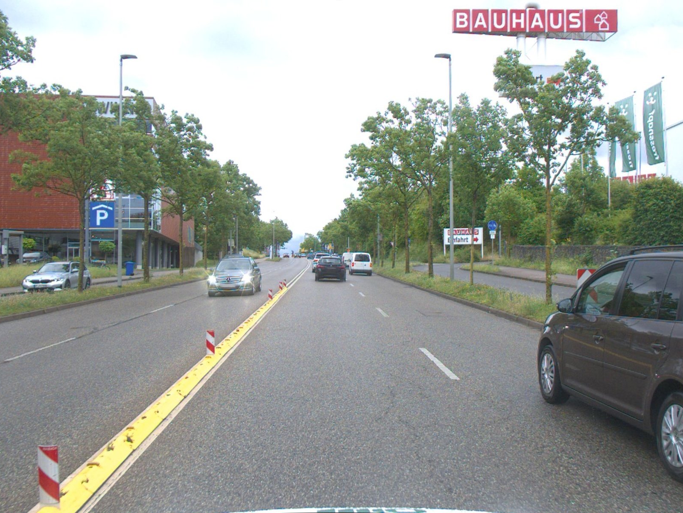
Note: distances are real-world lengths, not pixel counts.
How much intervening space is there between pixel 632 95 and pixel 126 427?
38.7m

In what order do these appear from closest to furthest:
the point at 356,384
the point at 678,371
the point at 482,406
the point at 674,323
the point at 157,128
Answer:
the point at 678,371, the point at 674,323, the point at 482,406, the point at 356,384, the point at 157,128

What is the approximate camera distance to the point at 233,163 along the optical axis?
64746 mm

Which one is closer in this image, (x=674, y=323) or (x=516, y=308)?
(x=674, y=323)

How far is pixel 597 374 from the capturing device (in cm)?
643

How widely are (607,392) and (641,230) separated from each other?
97.3ft

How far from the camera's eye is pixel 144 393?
7.62 meters

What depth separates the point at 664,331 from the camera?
5241 mm

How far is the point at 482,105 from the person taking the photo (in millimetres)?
26716

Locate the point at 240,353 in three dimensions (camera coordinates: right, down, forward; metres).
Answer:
(-1.55, 1.43, 10.67)

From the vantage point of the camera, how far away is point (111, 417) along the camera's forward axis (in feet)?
21.2

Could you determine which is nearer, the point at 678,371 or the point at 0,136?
the point at 678,371

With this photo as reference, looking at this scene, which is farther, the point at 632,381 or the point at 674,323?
the point at 632,381

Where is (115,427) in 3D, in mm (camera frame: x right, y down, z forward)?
(-2021, 1454, 6151)

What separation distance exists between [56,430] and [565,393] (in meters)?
5.00

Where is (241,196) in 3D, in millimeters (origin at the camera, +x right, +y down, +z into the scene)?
(-8221, -4705, 56386)

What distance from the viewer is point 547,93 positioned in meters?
17.8

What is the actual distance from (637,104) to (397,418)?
37.1 meters

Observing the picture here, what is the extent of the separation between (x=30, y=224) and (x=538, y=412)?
74.2 m

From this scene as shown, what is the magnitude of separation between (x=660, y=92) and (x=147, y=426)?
3663 centimetres

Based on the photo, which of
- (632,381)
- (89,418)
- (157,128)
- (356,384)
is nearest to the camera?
(632,381)

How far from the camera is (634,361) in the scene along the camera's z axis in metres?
5.71

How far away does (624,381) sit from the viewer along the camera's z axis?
5.89 m
